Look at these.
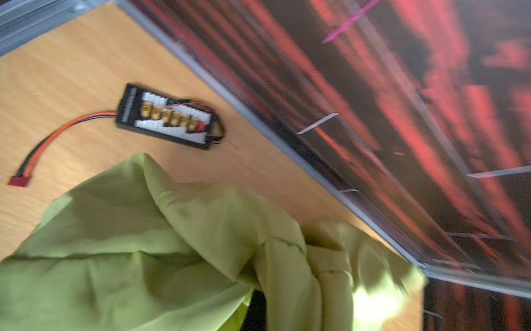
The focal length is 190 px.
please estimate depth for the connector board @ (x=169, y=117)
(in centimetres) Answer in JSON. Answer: {"estimate_cm": 31.0}
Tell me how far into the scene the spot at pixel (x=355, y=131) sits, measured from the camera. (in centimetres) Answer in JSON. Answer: {"estimate_cm": 35.2}
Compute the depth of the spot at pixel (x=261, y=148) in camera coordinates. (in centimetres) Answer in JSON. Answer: {"estimate_cm": 42.1}
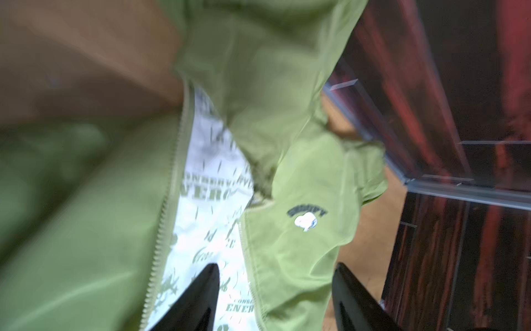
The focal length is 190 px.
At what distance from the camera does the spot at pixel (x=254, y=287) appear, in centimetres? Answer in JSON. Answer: {"estimate_cm": 28.7}
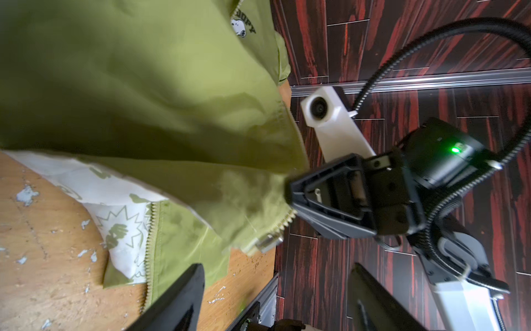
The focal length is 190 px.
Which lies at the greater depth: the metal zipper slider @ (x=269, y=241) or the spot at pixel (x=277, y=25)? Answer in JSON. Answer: {"estimate": "spot at pixel (x=277, y=25)"}
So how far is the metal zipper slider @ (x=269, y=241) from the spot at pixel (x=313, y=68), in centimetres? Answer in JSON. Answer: {"estimate_cm": 72.4}
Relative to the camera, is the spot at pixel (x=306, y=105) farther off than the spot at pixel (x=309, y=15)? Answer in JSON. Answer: {"estimate": false}
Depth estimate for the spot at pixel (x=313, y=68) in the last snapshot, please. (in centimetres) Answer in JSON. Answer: {"estimate_cm": 70.9}
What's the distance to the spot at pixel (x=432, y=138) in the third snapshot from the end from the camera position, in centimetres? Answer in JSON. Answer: {"estimate_cm": 29.5}
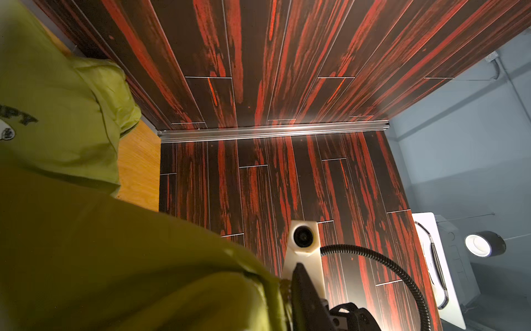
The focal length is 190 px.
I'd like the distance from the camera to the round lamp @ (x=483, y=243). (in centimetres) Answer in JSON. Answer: {"estimate_cm": 136.7}
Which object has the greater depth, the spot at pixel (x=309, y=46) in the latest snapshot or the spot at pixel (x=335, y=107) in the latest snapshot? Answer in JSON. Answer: {"estimate": "spot at pixel (x=335, y=107) in the latest snapshot"}
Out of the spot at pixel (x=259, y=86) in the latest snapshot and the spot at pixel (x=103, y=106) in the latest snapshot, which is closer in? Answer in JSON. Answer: {"estimate": "spot at pixel (x=103, y=106) in the latest snapshot"}
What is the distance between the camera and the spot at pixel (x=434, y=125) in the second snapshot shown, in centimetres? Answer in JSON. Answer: {"estimate_cm": 36.9}
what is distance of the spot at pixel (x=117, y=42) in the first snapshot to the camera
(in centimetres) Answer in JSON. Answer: {"estimate_cm": 30.9}
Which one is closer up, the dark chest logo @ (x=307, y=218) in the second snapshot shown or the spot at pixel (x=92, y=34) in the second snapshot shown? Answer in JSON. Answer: {"estimate": "spot at pixel (x=92, y=34) in the second snapshot shown"}
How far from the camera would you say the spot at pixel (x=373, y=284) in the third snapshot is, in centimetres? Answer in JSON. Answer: {"estimate_cm": 7.5}
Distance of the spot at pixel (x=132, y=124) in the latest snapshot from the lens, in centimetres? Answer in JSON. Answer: {"estimate_cm": 38.1}
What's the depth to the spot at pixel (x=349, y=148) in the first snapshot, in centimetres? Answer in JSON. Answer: {"estimate_cm": 39.4}
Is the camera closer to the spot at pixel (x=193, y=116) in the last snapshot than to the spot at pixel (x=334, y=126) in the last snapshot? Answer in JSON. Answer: {"estimate": true}
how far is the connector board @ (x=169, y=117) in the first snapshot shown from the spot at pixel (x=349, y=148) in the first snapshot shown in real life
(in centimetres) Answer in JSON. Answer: {"estimate_cm": 34.6}
